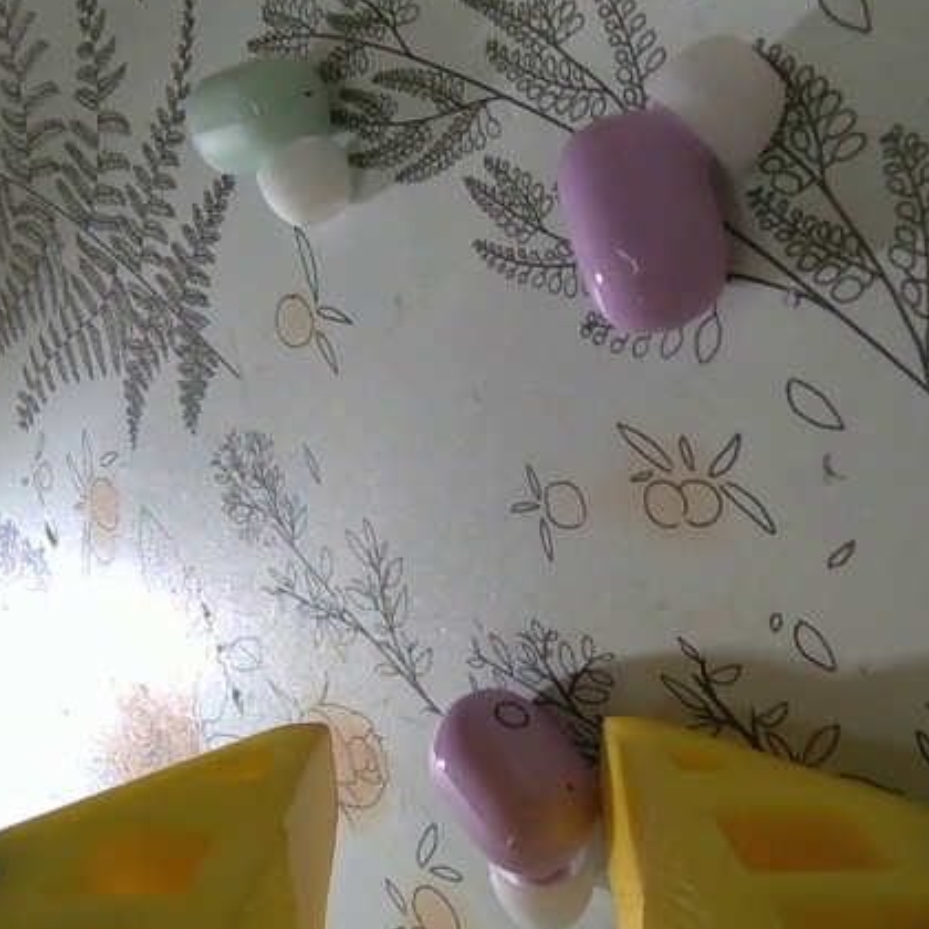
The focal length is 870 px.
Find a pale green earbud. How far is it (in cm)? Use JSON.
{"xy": [257, 118], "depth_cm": 11.2}
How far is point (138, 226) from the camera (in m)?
0.15
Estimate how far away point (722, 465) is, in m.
0.09
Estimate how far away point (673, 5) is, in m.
0.09
